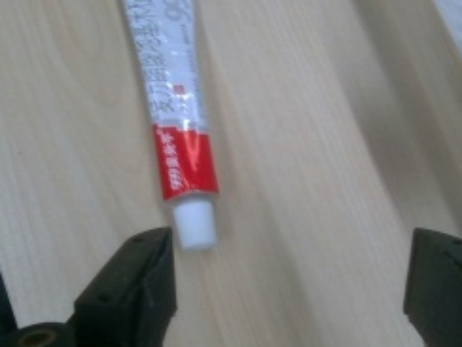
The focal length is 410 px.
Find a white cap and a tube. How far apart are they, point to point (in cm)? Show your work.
White cap: at (194, 211), depth ~ 15.0 cm
Tube: at (159, 19), depth ~ 15.9 cm
Difference in the image plane ~ 7.6 cm
Depth difference = 15.9 - 15.0 = 0.9 cm
Straight-line distance = sqrt(difference in the image plane**2 + depth difference**2) = sqrt(7.6**2 + 0.9**2) = 7.7 cm
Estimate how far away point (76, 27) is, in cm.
17.5
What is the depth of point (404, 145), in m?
0.175
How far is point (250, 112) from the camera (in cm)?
17.4
